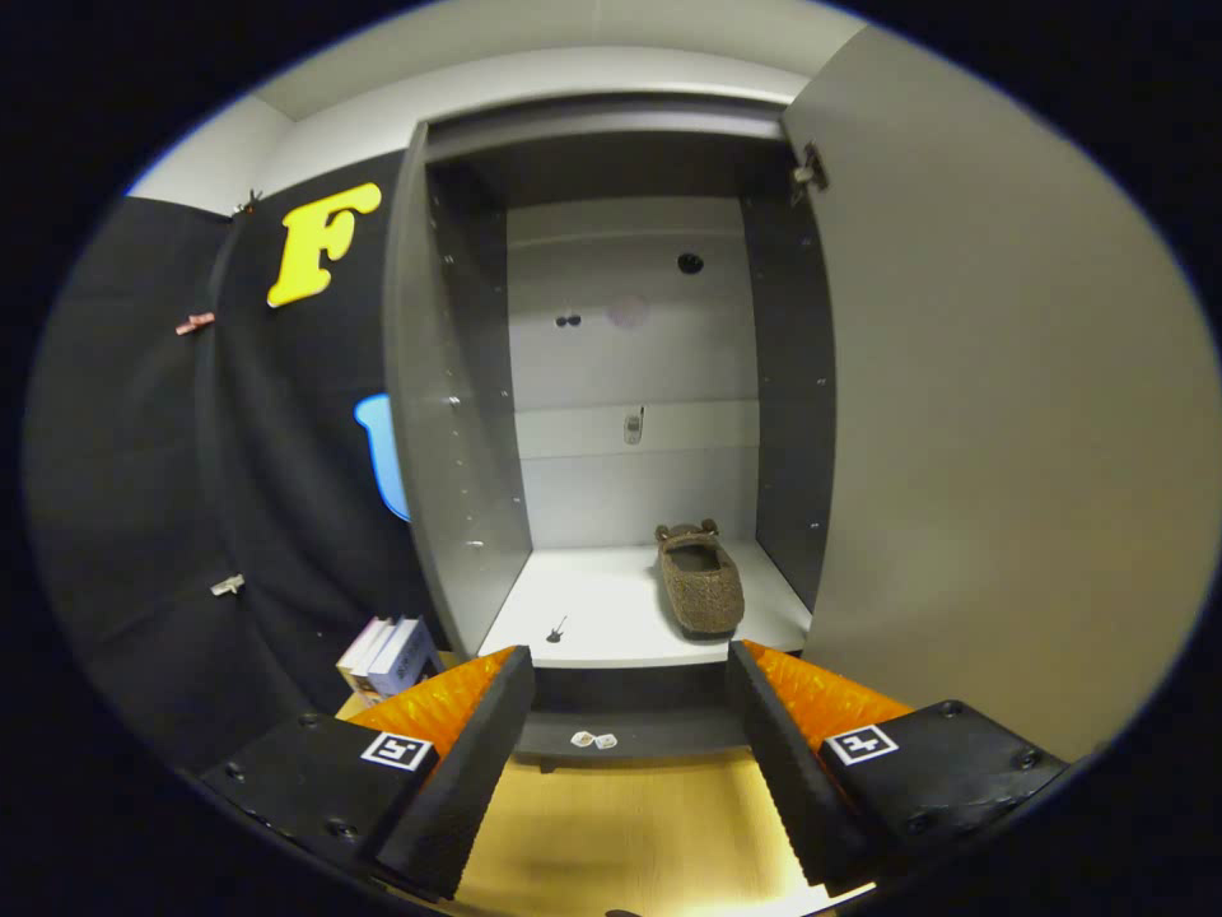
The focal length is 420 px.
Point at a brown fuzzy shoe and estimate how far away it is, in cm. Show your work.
Location: (693, 558)
Edge pixels: (667, 589), (738, 569)
Apparent size = sqrt((738 - 667)**2 + (589 - 569)**2) = 74 px
True size ~ 7.6 cm
Distance = focal length * true size / apparent size = 420 * 7.6 / 74 = 43.1 cm
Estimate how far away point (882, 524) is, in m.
0.259
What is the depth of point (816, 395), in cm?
36.6
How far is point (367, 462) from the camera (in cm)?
65.7
